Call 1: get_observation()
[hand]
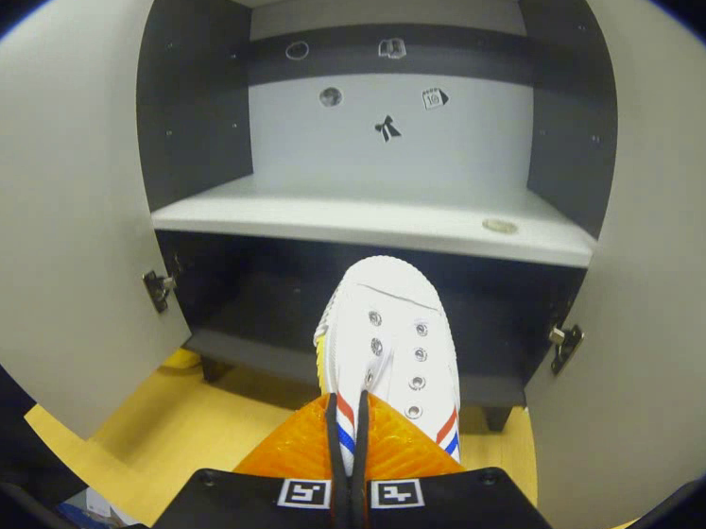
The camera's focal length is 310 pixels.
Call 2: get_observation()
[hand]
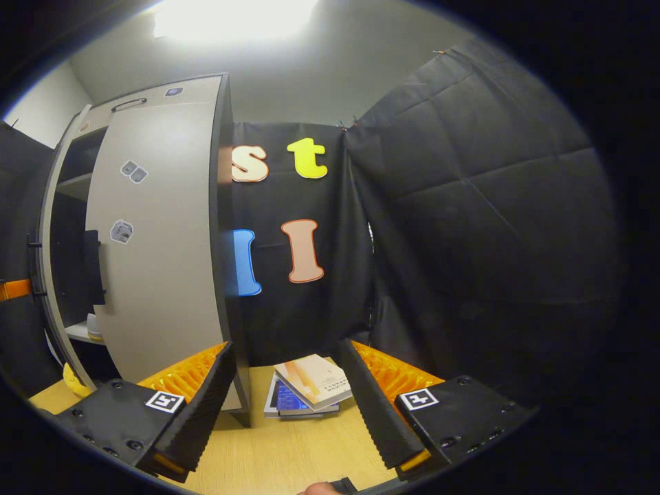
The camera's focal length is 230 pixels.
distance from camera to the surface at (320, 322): 965 millimetres
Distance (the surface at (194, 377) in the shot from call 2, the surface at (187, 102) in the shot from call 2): 583 millimetres
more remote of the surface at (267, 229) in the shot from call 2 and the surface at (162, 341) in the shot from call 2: the surface at (267, 229) in the shot from call 2
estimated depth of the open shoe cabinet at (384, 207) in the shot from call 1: 303 millimetres
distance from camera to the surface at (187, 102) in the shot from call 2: 319 millimetres
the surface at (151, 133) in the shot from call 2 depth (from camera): 277 millimetres
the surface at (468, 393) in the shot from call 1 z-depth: 287 millimetres
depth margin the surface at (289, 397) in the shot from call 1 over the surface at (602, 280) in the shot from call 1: 232 millimetres
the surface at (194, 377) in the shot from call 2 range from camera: 80 millimetres
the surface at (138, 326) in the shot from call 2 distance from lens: 253 millimetres
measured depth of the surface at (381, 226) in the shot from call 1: 250 millimetres
